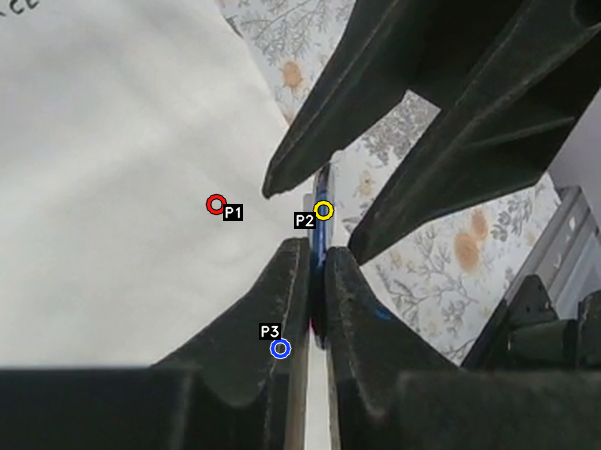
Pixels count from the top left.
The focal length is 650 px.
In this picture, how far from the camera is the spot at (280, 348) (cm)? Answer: roughly 9.1 cm
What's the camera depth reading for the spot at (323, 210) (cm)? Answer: roughly 14.6 cm
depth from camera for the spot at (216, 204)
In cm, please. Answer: roughly 40.4 cm
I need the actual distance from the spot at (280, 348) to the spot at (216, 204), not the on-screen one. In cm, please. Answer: roughly 31.9 cm
